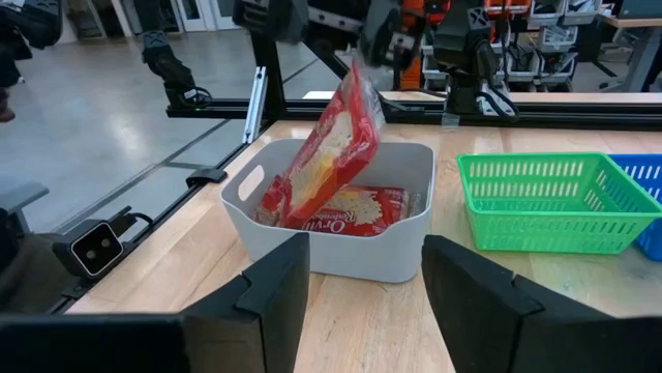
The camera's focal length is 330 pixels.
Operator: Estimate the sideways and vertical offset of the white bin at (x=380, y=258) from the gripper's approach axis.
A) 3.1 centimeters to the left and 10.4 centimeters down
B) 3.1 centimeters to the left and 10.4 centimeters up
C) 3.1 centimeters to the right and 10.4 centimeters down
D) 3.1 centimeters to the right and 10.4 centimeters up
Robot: C
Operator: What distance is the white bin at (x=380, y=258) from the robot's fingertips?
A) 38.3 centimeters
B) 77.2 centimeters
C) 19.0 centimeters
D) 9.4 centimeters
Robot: C
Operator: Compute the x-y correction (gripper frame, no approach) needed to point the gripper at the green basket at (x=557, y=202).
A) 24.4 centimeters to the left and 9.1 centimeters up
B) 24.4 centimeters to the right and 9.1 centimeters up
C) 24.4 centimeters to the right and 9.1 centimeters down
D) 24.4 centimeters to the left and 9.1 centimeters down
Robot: C
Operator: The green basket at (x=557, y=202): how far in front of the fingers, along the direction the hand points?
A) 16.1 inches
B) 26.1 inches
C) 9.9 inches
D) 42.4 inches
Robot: C
